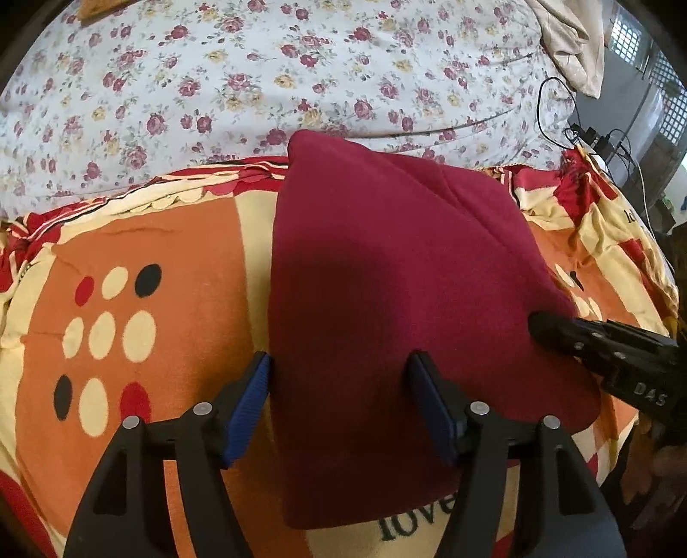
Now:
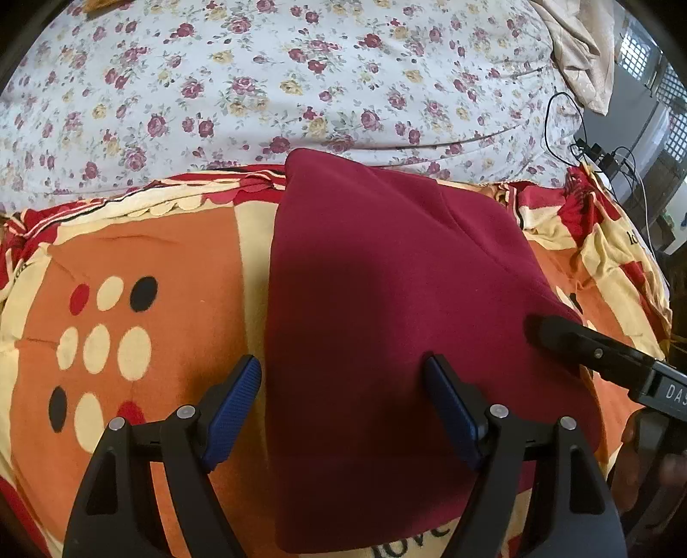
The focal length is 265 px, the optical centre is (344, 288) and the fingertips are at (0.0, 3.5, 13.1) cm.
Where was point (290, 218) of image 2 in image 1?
[292, 201]
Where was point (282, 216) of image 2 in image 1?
[284, 200]
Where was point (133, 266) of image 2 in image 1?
[137, 256]
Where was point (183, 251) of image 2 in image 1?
[186, 240]
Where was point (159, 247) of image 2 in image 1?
[162, 237]
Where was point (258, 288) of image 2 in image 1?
[261, 273]
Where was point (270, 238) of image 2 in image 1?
[271, 225]
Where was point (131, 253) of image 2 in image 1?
[134, 245]
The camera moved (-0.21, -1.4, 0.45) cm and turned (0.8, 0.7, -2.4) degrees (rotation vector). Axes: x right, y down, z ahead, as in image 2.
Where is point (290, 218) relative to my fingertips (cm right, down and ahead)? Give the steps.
In image 1: (292, 201)
Lens distortion: too large to triangulate
Estimated depth ≈ 15.8 cm
Right of the camera = (x - centre x) · depth / focal length = (290 - 344) · 15.8 / 265 = -3.2 cm
Down from the camera = (y - centre y) · depth / focal length = (218 - 288) · 15.8 / 265 = -4.2 cm
Offset = (right, down, depth) - fingertips = (-3.2, -4.2, 15.8) - (0.0, 3.5, 13.1) = (-3.2, -7.7, 2.7) cm
Between the fingers? no
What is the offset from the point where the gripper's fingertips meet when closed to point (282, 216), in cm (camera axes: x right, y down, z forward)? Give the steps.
In image 1: (284, 200)
Lens distortion: too large to triangulate
Estimated depth ≈ 16.0 cm
Right of the camera ≈ -3.9 cm
Down from the camera ≈ -4.6 cm
Offset = (right, down, depth) - fingertips = (-3.9, -4.6, 16.0) - (0.0, 3.5, 13.1) = (-3.9, -8.1, 2.9) cm
Between the fingers? no
